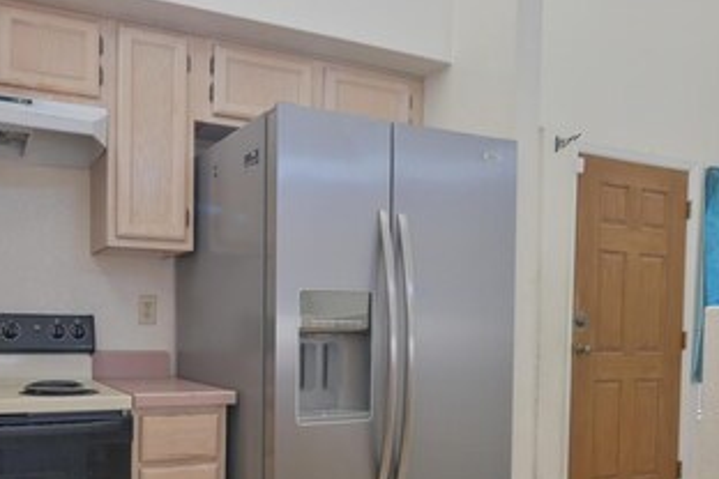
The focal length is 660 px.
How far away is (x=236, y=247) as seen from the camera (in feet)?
6.92

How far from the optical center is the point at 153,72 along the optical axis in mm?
2326

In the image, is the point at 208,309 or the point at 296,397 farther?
the point at 208,309

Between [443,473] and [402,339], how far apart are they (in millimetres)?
486

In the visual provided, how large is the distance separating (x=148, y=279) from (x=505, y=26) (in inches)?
63.1

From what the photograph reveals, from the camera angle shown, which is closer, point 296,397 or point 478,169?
point 296,397

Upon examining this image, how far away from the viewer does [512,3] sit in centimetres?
264

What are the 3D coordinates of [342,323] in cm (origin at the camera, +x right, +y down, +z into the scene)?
(-6, 26, 203)

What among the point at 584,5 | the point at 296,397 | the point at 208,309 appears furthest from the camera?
the point at 584,5

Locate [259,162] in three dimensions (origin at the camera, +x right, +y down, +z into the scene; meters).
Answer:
(-0.31, -0.23, 2.02)

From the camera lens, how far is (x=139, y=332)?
2457 millimetres

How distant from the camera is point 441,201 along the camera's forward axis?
7.38 feet

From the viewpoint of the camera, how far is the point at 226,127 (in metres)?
2.52

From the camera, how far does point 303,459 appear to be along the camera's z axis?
1.89 metres

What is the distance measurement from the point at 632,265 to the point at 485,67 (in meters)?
1.93

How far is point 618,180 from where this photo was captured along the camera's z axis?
4137mm

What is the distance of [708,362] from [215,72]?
70.4 inches

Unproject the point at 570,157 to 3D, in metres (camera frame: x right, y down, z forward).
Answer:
(1.07, -0.40, 3.95)

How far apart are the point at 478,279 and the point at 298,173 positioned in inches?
28.9

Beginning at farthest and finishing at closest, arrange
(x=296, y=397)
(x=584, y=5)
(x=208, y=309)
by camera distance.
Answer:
(x=584, y=5), (x=208, y=309), (x=296, y=397)

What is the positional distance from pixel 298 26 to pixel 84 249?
115 centimetres

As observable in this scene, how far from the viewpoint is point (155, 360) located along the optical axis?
8.07 ft

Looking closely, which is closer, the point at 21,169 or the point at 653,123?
the point at 21,169
